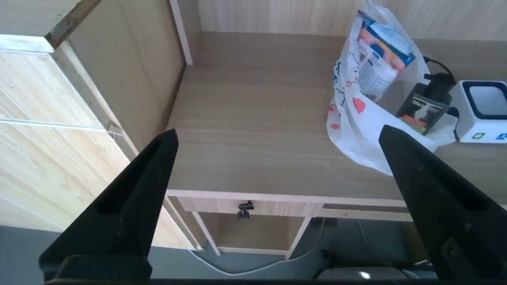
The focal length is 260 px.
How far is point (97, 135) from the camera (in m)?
0.394
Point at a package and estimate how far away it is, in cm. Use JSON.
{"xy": [386, 55], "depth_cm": 46.1}
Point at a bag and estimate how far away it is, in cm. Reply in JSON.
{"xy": [358, 118], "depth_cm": 43.6}
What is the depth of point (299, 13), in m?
0.638
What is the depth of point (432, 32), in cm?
65.4
